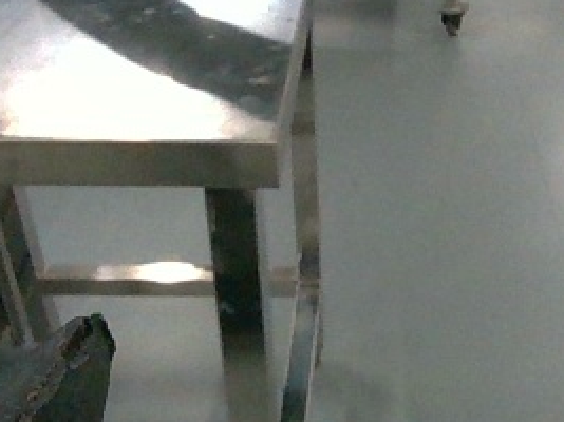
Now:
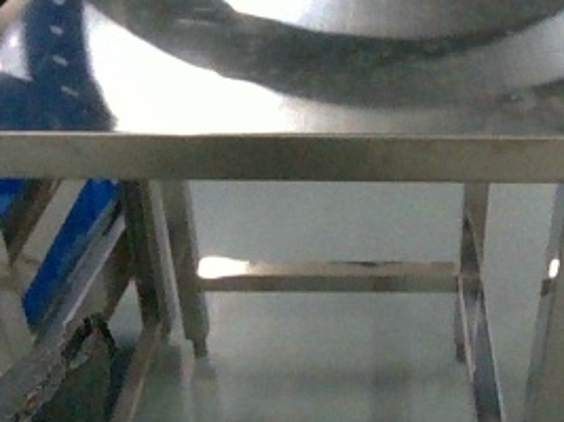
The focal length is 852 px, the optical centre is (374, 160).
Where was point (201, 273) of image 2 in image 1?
[41, 276]
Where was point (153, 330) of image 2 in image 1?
[0, 333]
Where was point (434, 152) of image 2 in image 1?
[66, 157]
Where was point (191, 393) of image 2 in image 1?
hidden
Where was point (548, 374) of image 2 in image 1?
[238, 378]
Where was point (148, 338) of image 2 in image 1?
out of view
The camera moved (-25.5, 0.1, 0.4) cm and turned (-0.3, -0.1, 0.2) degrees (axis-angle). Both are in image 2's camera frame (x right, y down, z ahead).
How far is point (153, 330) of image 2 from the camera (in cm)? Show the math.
In image 1: (0, 333)
Lens distortion: small
Corrected for the turn = (0, 333) rotated by (0.3, 0.1, -0.2) degrees = (3, 330)
Parallax in x = 3 − 153 = -150 px
Pixels from centre = 3 − 374 = -371 px
Depth = (focal length × move right − pixels from centre × move ahead) ÷ parallax = (852 × (-25.5) − (-371) × 0.4) ÷ (-150) = (-21726 − (-148.4)) ÷ (-150) = -21577.6 ÷ (-150) = 143.9 cm
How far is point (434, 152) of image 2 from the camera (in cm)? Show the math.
In image 1: (66, 157)
Lens distortion: small
Corrected for the turn = (66, 157) rotated by (0.3, 0.1, -0.2) degrees = (68, 154)
Parallax in x = 68 − 434 = -366 px
Pixels from centre = 68 − 374 = -306 px
Depth = (focal length × move right − pixels from centre × move ahead) ÷ parallax = (852 × (-25.5) − (-306) × 0.4) ÷ (-366) = (-21726 − (-122.4)) ÷ (-366) = -21603.6 ÷ (-366) = 59.0 cm
